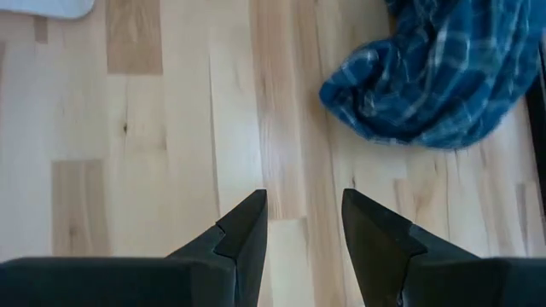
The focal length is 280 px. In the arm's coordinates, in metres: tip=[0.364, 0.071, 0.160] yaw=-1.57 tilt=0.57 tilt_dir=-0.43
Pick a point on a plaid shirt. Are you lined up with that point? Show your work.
Plaid shirt: at (444, 69)
Going straight down, the gripper lands at: (244, 200)
Gap right in the picture ~ 0.139 m
Gap up in the picture ~ 0.102 m
Picture right, in the arm's axes = (cos(yaw), sin(yaw)) = (cos(-1.57), sin(-1.57)) = (0.001, -1.000)
Picture up, in the arm's axes = (-sin(yaw), cos(yaw)) = (1.000, 0.001)
Move = gap right * picture right + gap up * picture up = 0.139 * (0.001, -1.000) + 0.102 * (1.000, 0.001) = (0.102, -0.139) m
Goal = tip + move = (0.364, 0.071) + (0.102, -0.139) = (0.466, -0.068) m
Length of the move = sqrt(0.102**2 + (-0.139)**2) = 0.172 m
Lined up (within 0.02 m)? 0.172 >= 0.02, so no
